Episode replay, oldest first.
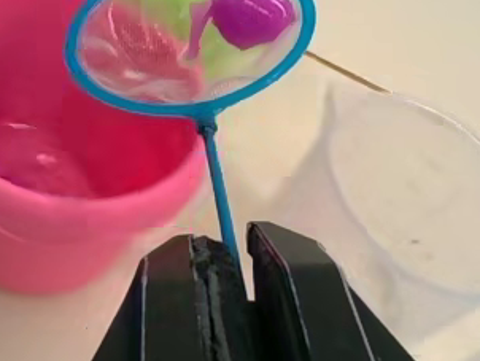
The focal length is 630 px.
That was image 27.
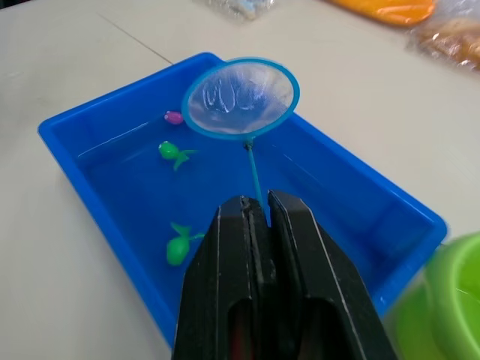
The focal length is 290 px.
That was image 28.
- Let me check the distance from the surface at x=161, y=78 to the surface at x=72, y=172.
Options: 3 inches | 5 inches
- 5 inches
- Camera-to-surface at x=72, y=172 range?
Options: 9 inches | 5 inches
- 9 inches
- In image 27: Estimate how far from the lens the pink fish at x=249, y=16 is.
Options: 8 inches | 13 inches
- 8 inches
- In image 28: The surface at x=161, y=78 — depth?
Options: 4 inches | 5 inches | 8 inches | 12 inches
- 12 inches
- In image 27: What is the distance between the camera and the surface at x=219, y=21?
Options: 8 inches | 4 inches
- 8 inches
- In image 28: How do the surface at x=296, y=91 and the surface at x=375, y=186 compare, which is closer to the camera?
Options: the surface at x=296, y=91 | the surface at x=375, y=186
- the surface at x=296, y=91
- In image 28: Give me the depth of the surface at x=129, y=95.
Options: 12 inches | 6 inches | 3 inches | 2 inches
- 12 inches
